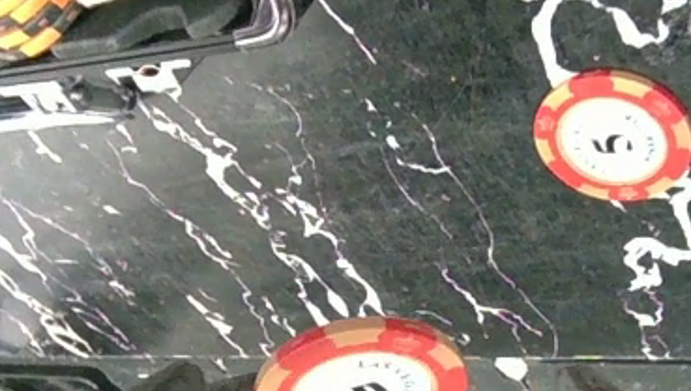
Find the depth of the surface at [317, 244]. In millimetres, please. 293 millimetres
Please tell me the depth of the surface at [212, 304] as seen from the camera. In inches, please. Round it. 14 inches
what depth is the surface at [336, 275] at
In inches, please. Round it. 12 inches
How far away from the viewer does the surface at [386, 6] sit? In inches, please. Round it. 8 inches
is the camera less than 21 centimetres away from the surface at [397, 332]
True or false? true
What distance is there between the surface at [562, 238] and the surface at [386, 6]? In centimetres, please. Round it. 9 centimetres
